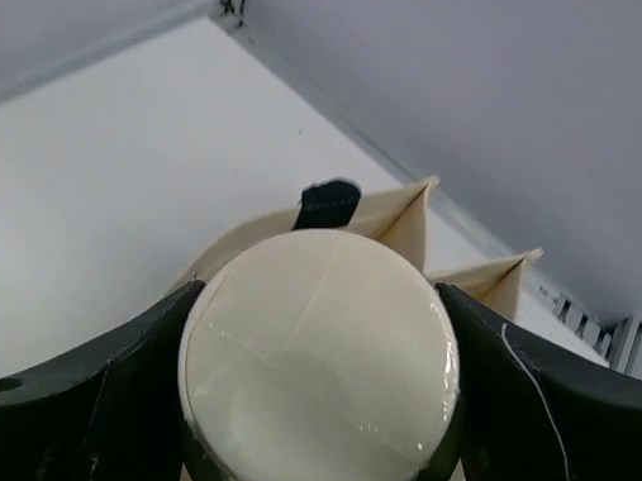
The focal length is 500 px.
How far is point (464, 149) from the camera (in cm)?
66.8
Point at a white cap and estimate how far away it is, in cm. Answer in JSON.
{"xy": [319, 371], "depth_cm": 9.1}
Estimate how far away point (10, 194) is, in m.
0.464
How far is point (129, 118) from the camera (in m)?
0.549
